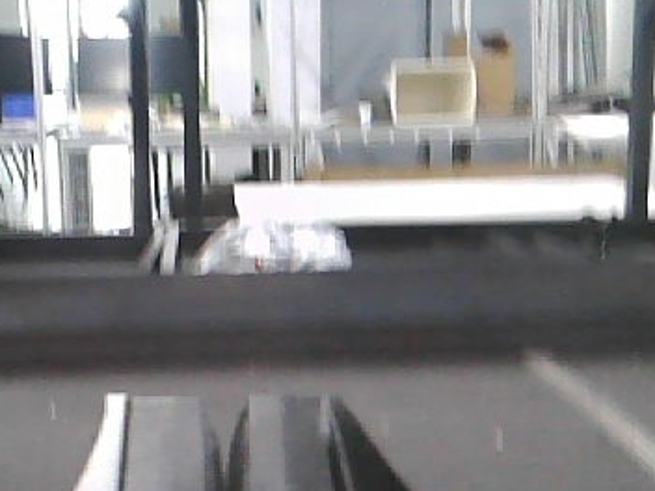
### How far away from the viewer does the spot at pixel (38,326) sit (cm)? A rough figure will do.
95 centimeters

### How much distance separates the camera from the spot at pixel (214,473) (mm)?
99 millimeters

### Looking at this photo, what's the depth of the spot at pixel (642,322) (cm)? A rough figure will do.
105 centimeters

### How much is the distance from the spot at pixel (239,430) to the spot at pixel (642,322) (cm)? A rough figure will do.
101 centimeters

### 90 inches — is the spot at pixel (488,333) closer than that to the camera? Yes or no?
yes

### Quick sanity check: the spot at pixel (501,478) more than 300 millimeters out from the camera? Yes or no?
yes

